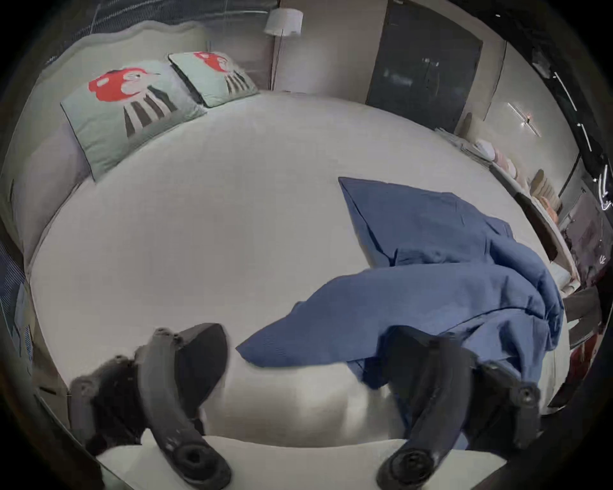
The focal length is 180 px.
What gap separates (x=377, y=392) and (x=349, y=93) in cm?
285.0

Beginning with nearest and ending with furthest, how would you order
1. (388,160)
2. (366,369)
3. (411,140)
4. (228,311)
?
(366,369) → (228,311) → (388,160) → (411,140)

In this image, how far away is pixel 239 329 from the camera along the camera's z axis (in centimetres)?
11.1

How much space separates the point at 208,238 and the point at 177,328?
3.36 inches

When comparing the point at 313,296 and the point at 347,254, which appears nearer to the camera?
the point at 313,296

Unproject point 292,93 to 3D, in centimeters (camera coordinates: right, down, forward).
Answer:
(-8.9, -92.0, 85.0)

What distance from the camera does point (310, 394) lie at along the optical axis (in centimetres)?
9.0

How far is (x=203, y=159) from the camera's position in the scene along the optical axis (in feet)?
0.800

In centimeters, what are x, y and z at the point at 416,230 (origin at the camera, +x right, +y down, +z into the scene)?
(12.2, -1.6, 18.0)

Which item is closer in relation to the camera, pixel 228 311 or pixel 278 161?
pixel 228 311

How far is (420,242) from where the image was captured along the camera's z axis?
6.60 inches

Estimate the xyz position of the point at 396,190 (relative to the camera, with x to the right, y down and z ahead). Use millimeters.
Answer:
(125, -76, 228)

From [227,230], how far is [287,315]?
0.323 feet

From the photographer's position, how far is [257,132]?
323 millimetres

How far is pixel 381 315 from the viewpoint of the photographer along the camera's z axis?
0.113 metres

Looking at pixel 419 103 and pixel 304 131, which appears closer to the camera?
pixel 304 131

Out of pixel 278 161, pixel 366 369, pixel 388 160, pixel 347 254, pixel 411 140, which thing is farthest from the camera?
pixel 411 140

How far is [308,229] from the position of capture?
172 millimetres

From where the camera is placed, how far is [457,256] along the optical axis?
161mm

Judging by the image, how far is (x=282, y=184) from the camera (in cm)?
21.3

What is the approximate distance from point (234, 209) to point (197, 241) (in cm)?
5.2

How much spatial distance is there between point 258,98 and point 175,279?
91.0 centimetres

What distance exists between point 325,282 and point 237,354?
85 mm
